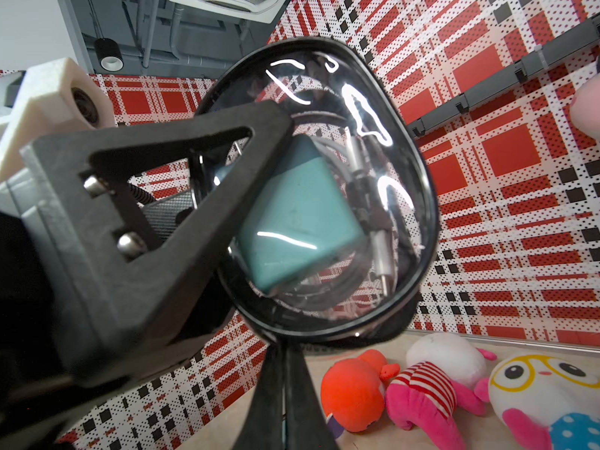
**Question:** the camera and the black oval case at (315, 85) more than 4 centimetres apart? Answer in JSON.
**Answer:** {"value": true}

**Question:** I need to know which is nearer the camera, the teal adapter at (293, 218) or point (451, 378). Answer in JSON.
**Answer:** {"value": "teal adapter at (293, 218)"}

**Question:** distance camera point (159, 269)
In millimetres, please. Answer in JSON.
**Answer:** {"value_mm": 62}

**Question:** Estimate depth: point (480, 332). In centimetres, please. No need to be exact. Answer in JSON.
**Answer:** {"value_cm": 64}

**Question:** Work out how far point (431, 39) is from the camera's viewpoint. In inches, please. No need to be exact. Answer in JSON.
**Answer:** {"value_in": 20}

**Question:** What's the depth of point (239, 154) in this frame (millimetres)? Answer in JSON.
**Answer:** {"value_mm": 91}

